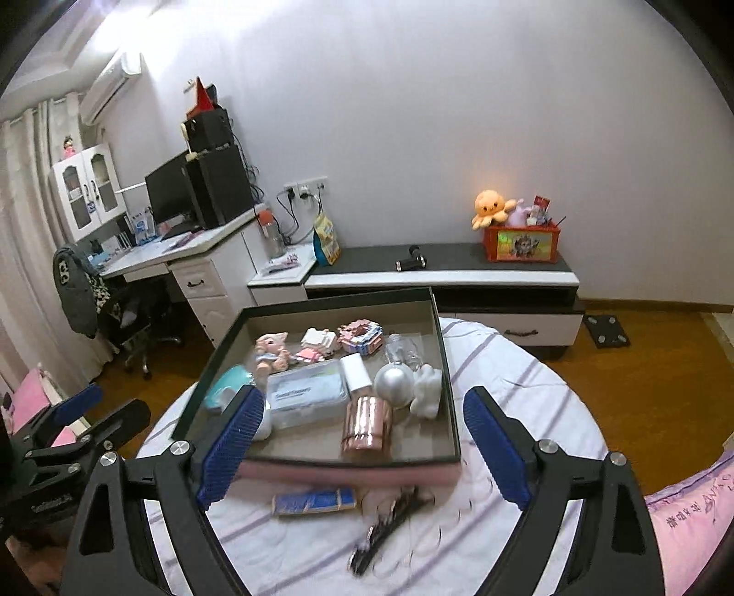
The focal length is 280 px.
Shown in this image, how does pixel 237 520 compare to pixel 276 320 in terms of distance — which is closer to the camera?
pixel 237 520

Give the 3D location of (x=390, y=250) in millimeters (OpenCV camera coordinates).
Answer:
(138, -311, 1343)

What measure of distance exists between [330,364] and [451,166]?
1.146 metres

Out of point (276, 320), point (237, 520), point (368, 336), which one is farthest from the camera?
point (276, 320)

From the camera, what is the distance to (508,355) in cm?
30.8

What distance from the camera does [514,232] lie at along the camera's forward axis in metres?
0.995

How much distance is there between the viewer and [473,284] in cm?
100.4

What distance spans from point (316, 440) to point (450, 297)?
3.087 ft

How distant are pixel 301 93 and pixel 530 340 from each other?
5.026 ft

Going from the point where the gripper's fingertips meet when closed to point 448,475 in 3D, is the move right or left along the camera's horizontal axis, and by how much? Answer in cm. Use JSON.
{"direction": "right", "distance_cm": 6.9}

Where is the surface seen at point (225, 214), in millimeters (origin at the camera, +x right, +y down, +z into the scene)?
(-644, -472, 1166)

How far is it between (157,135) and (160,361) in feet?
5.216

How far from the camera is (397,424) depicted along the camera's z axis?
268mm

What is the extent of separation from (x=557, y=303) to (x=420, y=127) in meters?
0.947

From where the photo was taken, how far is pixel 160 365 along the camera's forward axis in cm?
158.6

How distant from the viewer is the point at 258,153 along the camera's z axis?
1.238m

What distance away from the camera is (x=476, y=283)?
0.999 meters

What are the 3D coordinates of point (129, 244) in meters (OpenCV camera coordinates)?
(-1.985, -0.598, 1.763)

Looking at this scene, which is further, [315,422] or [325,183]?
[325,183]

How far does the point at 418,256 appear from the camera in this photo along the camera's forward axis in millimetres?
1169

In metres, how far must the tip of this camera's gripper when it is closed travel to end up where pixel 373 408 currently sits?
0.122

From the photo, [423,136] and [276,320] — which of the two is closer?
[276,320]

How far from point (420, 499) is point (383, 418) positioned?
0.272 feet

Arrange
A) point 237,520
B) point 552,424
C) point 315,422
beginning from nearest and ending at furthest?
point 237,520, point 552,424, point 315,422

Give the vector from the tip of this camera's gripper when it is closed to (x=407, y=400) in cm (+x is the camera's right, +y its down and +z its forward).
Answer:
(4.2, 4.5, 12.9)

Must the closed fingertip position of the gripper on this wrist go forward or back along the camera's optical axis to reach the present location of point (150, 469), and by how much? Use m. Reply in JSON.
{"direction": "back", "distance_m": 0.072}

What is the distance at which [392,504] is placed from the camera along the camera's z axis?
0.655 ft
